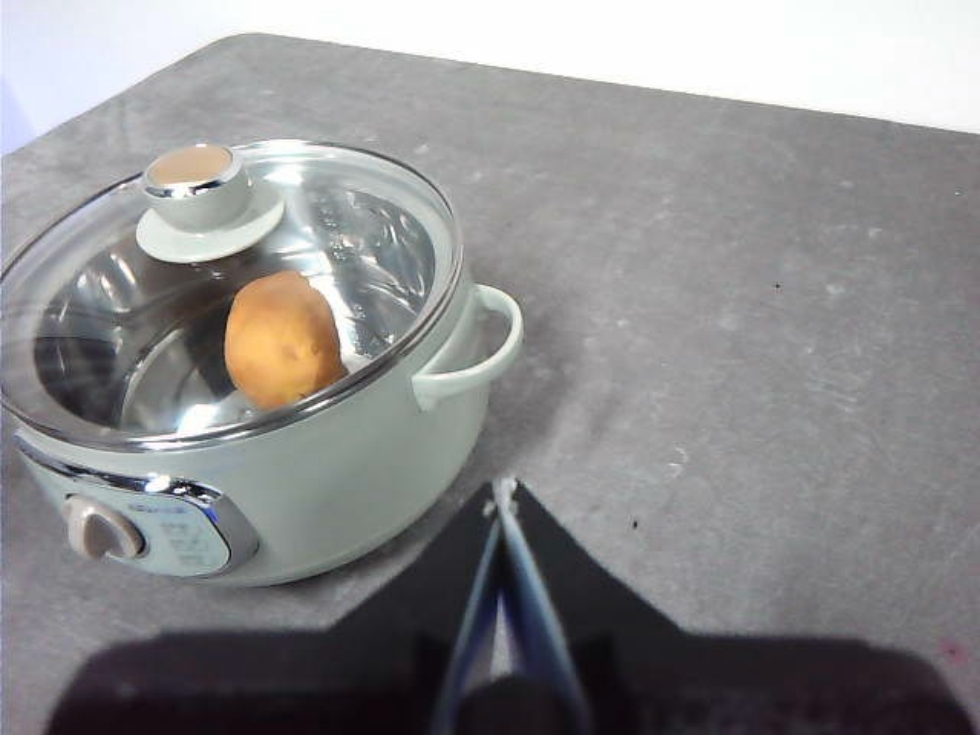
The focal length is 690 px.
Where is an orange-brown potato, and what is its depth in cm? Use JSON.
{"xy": [284, 339], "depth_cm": 36.9}
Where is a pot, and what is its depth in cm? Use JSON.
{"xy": [308, 461], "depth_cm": 30.3}
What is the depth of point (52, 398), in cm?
32.0
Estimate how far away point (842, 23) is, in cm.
63.8
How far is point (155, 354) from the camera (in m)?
0.427
